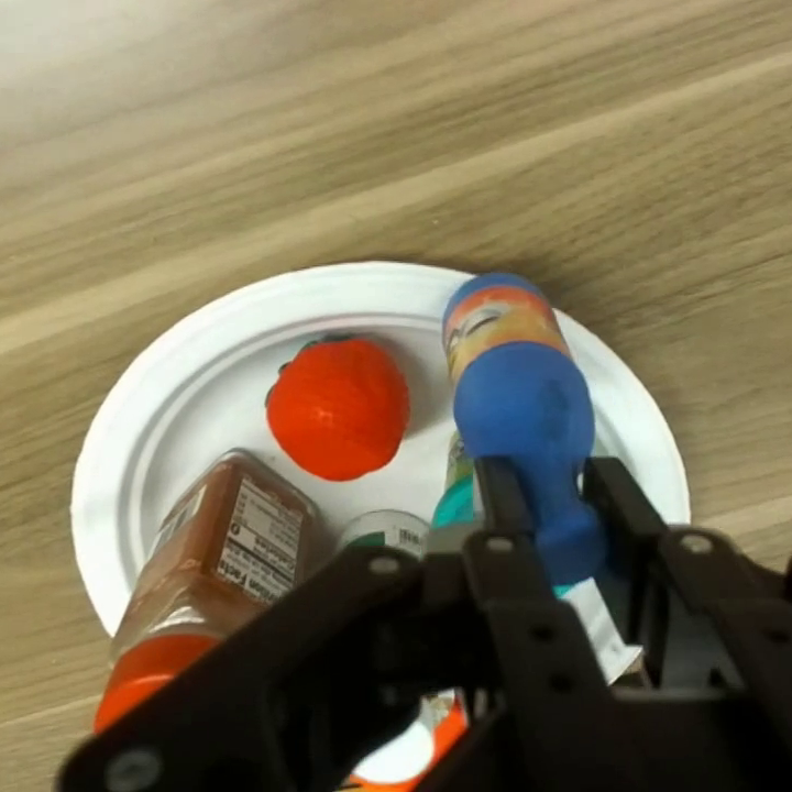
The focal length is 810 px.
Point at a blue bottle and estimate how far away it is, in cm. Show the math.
Pixel: (521, 405)
Edges: (466, 452), (591, 405)
Span in the image = sqrt((591 - 466)^2 + (452 - 405)^2) = 134 px
Physical span: about 3.1 cm
Distance from the camera = focal length * physical span / span in the image = 810 * 3.1 / 134 = 18.7 cm
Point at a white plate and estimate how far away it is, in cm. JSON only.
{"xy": [179, 414], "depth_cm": 27.8}
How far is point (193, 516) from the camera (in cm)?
26.1
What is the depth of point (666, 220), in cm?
25.8
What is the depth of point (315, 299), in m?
0.248
